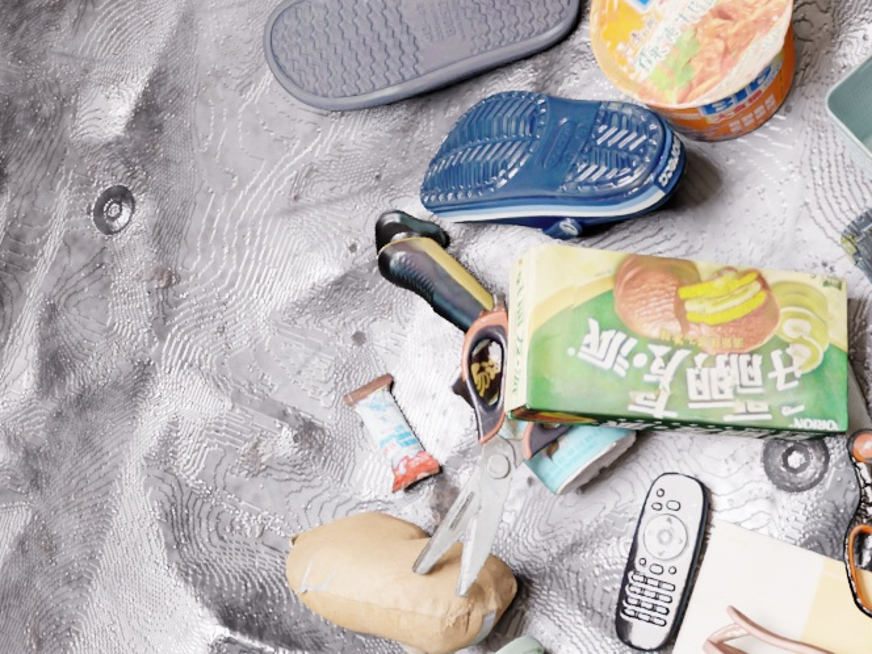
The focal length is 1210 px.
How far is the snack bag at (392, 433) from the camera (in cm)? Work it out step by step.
Edge pixels: (366, 383), (418, 482)
Actual span ≈ 9.3 cm
Apparent span = √((418 - 366)² + (482 - 383)²) = 112 px
Distance = focal length × actual span / apparent span = 1210 × 9.3 / 112 = 100.5 cm
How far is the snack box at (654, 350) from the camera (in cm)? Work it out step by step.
Edge pixels: (508, 329), (848, 350)
Actual span ≈ 24.0 cm
Apparent span = √((848 - 508)² + (350 - 329)²) = 341 px
Distance = focal length × actual span / apparent span = 1210 × 24.0 / 341 = 85.2 cm
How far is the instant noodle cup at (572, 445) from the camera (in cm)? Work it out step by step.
Edge pixels: (474, 363), (625, 452)
Actual span ≈ 13.4 cm
Apparent span = √((625 - 474)² + (452 - 363)²) = 175 px
Distance = focal length × actual span / apparent span = 1210 × 13.4 / 175 = 92.7 cm
